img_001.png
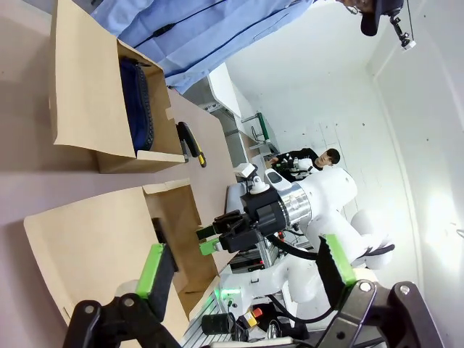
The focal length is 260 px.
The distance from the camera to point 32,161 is 11.4 in.
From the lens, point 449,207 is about 85.8 in away.
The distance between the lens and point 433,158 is 92.3 in.
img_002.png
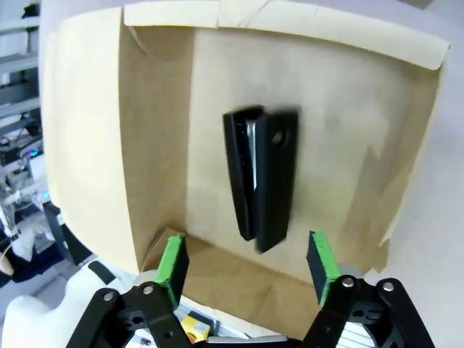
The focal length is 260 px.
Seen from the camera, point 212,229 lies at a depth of 11.4 in.
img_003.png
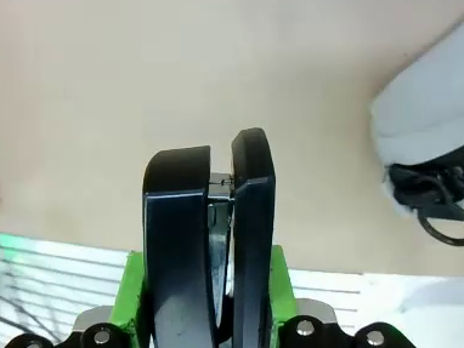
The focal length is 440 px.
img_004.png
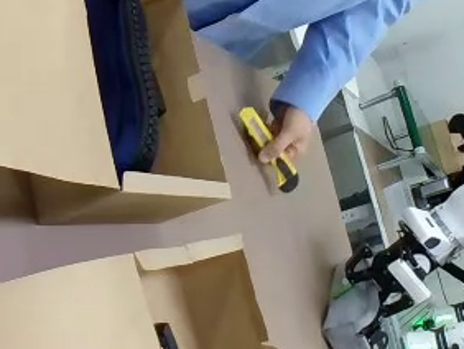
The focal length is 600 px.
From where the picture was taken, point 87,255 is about 19.5 in away.
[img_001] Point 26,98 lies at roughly 11.4 in from the camera.
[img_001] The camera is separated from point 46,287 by 10.1 in.
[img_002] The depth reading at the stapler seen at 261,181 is 7.8 in.
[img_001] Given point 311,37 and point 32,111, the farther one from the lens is point 311,37.
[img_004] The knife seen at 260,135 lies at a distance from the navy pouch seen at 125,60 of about 17.5 in.
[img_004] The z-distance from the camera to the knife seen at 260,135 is 35.9 in.
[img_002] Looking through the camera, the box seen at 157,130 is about 8.3 in away.
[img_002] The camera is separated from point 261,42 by 7.3 in.
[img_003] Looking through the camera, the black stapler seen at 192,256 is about 4.5 in away.
